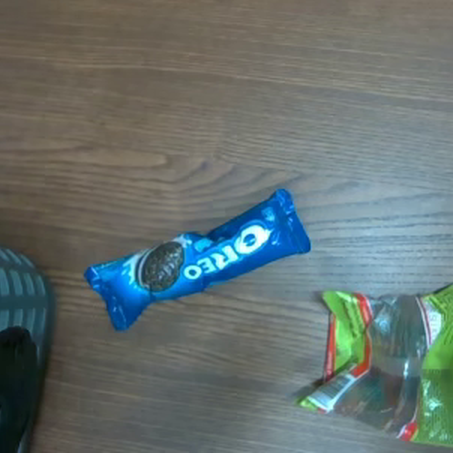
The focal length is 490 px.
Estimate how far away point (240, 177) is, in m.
0.470
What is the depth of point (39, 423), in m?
0.426
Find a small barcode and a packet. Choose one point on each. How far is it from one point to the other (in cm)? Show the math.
Small barcode: pixel (326, 395), depth ~ 39.6 cm
Packet: pixel (407, 383), depth ~ 38.7 cm
Offset across the image ~ 6.5 cm
Depth offset = 39.6 - 38.7 = 0.9 cm
Distance = sqrt(offset across the image**2 + depth offset**2) = sqrt(6.5**2 + 0.9**2) = 6.6 cm
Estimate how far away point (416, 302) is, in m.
0.415
